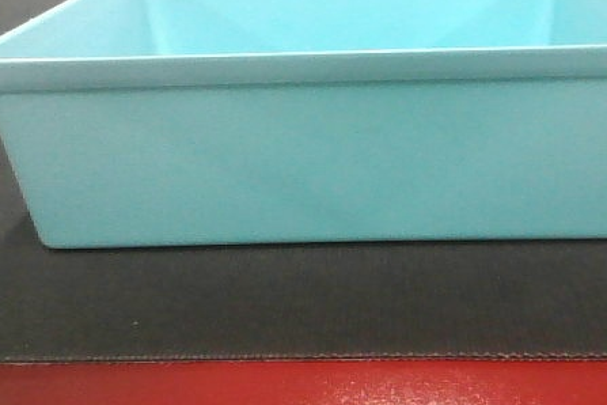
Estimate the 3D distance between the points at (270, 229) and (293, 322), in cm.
5.8
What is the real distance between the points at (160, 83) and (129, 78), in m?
0.013
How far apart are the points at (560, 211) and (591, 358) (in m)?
0.079
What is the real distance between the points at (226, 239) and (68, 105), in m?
0.095
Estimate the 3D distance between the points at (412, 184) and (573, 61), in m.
0.091
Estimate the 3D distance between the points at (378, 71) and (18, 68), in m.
0.154
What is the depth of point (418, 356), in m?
0.259
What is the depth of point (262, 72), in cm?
28.6
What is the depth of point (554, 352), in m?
0.258
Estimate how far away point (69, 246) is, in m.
0.329
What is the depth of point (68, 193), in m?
0.316
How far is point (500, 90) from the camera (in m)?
0.291
